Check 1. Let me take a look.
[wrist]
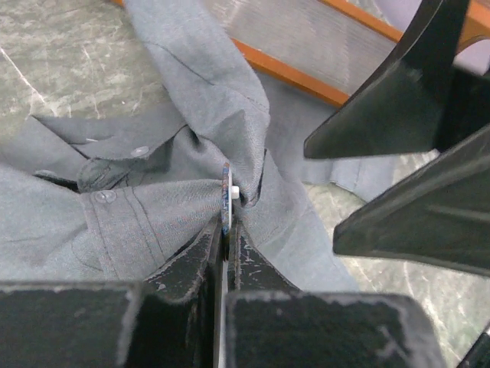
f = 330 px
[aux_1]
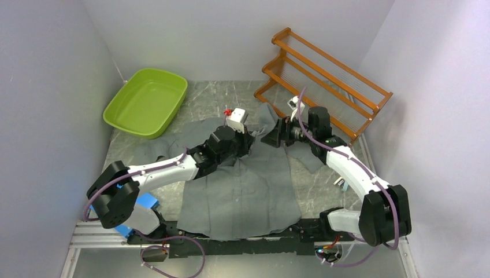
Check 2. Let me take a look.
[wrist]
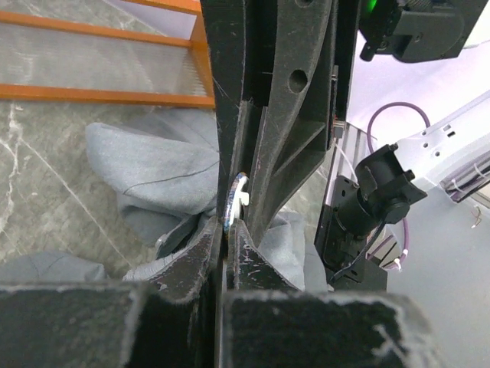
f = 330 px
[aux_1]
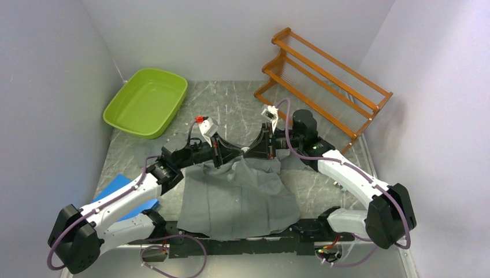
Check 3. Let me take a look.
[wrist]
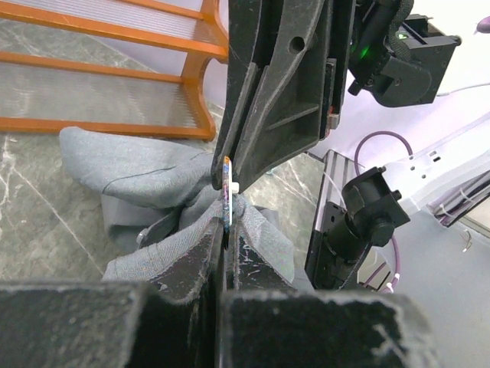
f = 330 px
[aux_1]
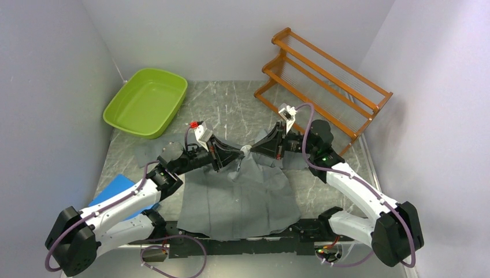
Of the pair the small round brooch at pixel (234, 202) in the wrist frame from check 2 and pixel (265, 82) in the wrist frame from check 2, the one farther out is pixel (265, 82) in the wrist frame from check 2.
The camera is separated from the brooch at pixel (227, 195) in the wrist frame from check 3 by 5.7 inches.
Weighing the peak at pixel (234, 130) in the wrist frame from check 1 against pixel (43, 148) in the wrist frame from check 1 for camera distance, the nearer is the peak at pixel (234, 130) in the wrist frame from check 1.
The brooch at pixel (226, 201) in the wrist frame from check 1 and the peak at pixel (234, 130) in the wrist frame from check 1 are 2.1 inches apart.
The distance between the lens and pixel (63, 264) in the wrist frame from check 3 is 14.4 inches.
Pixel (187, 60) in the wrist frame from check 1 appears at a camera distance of 8.5 inches.
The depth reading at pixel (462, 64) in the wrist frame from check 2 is 23.4 inches.
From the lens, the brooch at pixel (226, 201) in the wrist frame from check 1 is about 5.2 inches away.
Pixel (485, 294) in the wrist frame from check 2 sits 22.9 inches from the camera.
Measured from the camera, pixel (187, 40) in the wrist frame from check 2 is 25.5 inches away.
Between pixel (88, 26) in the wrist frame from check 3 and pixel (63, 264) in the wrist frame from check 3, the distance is 11.8 inches.
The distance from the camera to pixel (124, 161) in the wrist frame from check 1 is 10.3 inches.
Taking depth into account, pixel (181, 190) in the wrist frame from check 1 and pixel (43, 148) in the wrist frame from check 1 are 7.2 inches apart.
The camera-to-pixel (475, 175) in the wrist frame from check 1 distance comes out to 4.1 inches.
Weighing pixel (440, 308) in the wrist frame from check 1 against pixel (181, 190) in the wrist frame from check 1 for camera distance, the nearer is pixel (181, 190) in the wrist frame from check 1.
